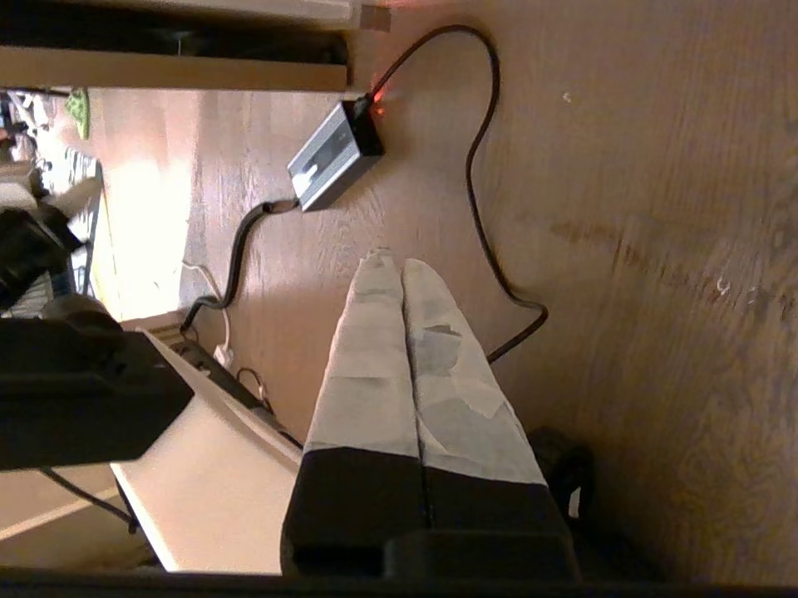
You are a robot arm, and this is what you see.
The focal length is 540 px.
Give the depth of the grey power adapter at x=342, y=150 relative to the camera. ~34.4 in
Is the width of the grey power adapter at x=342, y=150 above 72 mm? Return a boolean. true
